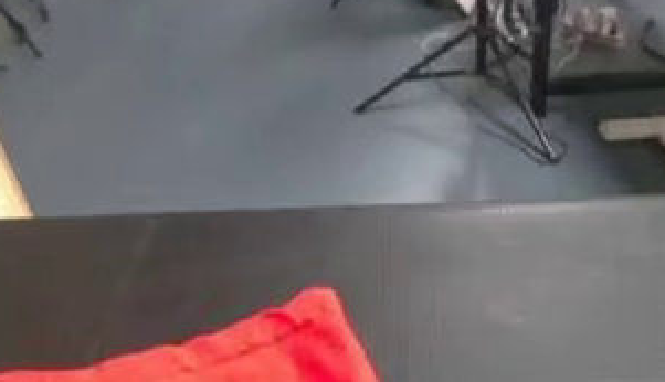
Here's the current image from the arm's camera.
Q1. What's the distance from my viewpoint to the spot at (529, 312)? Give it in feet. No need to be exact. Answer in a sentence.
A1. The camera's distance to the spot at (529, 312) comes out to 1 foot.

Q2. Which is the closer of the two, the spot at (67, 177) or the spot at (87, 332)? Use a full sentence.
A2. Between the spot at (67, 177) and the spot at (87, 332), the one that comes first in depth is the spot at (87, 332).

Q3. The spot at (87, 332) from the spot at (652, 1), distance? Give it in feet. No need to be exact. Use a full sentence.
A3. The 3D distance between the spot at (87, 332) and the spot at (652, 1) comes to 9 feet.

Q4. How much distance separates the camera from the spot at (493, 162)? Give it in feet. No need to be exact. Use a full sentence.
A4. Along the camera's viewing axis, the spot at (493, 162) is 6 feet out.

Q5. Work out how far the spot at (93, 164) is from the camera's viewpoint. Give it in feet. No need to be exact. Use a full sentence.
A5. Along the camera's viewing axis, the spot at (93, 164) is 7 feet out.

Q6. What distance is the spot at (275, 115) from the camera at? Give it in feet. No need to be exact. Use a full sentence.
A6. The estimated depth of the spot at (275, 115) from the camera is 7 feet.

